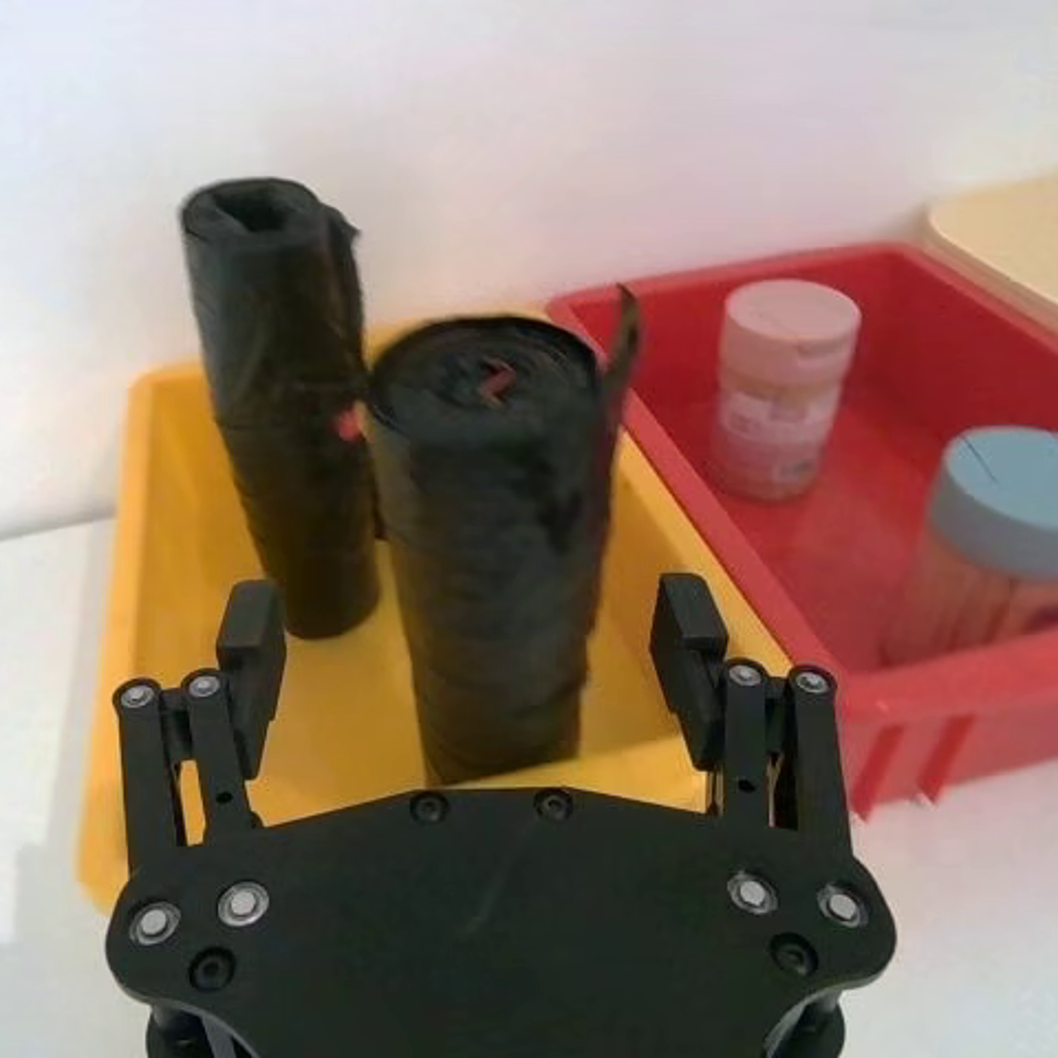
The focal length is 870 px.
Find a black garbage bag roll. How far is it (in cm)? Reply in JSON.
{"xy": [276, 292], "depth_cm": 25.0}
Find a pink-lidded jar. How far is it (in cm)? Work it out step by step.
Location: (790, 329)
Edges: (766, 499), (797, 281)
Apparent size = √((797 - 766)² + (499 - 281)²) = 220 px
Real size ≈ 9.5 cm
Depth = focal length × real size / apparent size = 870 × 9.5 / 220 = 37.6 cm
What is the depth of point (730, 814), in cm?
13.0
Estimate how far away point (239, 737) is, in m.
0.15
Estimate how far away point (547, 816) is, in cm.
11.6
